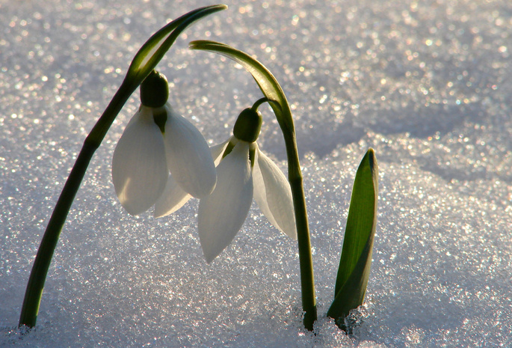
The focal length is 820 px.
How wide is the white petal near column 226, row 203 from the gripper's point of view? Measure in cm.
0.9cm
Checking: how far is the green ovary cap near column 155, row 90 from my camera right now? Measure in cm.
14.6cm
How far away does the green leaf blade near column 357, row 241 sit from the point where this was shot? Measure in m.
0.166m
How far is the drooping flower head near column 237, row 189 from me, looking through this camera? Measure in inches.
5.9in
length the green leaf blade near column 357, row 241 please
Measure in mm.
36mm
